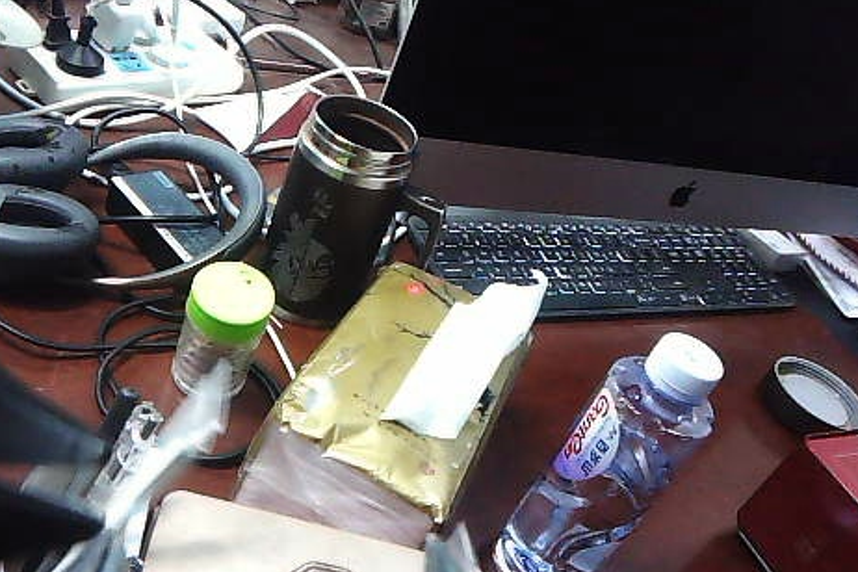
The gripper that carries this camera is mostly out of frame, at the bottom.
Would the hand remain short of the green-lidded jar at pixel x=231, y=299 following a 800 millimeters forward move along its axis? no
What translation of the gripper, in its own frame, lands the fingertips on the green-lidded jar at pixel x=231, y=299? 0.067 meters to the left / 0.217 meters down / 0.342 meters forward
